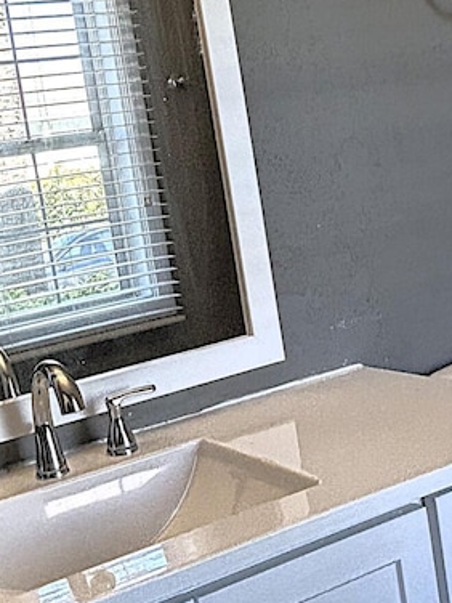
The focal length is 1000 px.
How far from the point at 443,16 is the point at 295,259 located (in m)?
0.53

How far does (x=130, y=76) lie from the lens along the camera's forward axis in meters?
1.51

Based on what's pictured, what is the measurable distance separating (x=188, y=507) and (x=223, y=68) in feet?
2.22

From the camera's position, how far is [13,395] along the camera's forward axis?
141cm

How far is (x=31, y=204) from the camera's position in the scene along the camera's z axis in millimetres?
1435

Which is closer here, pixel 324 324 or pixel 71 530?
pixel 71 530

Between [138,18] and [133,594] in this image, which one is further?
[138,18]

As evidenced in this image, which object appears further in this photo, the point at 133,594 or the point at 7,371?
the point at 7,371

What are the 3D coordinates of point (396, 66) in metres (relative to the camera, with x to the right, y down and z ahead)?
(0.30, -0.41, 1.75)

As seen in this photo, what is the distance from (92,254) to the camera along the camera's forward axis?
1487mm

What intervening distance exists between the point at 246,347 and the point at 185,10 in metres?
0.54

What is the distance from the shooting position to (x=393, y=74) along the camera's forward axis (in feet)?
5.73

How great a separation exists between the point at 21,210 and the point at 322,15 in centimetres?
62

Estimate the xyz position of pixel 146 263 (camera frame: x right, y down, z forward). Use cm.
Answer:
(-12, -6, 154)

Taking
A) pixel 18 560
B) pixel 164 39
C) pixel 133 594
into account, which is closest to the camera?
pixel 133 594

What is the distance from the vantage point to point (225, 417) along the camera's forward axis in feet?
5.11

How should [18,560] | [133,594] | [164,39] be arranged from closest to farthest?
[133,594], [18,560], [164,39]

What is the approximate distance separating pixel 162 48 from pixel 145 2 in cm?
7

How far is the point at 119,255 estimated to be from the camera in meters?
1.51

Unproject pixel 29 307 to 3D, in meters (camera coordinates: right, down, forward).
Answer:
(-0.28, 0.01, 1.44)

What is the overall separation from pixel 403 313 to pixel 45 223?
676 millimetres

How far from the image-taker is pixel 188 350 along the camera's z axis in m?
1.57

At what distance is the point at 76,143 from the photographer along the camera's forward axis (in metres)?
1.47
